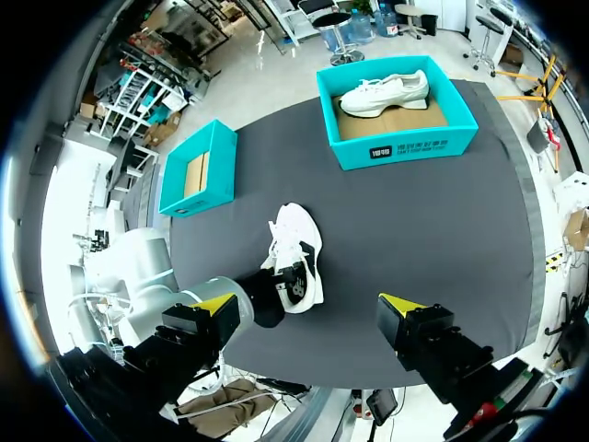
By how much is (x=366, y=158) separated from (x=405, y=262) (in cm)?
28.0

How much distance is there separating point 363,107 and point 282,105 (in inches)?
60.15

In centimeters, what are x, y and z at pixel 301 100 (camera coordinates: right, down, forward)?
(-7.2, -120.8, 157.8)

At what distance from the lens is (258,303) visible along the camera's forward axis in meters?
0.298

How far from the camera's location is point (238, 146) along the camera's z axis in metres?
0.694

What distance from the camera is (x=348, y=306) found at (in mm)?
475

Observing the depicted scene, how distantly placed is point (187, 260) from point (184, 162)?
49.4cm

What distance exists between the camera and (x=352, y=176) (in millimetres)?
513

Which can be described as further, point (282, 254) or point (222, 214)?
point (222, 214)

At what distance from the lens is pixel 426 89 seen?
1.231 feet

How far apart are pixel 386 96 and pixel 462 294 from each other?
0.575m

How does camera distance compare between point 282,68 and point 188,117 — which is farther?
point 188,117

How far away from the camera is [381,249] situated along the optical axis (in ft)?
1.522

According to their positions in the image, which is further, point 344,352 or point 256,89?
point 256,89

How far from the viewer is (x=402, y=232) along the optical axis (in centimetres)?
44.9

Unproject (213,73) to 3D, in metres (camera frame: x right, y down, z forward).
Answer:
(-1.799, -2.878, 2.434)

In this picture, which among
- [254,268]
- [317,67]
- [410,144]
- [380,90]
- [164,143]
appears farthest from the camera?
[164,143]

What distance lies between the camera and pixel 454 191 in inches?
15.91

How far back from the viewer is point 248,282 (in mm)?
299

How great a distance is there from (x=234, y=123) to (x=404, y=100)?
2.027 meters

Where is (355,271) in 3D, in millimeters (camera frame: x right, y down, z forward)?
(121, 115, 481)

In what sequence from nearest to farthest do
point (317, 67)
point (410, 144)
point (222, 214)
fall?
point (410, 144)
point (222, 214)
point (317, 67)

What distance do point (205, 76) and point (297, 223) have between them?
3.754 metres
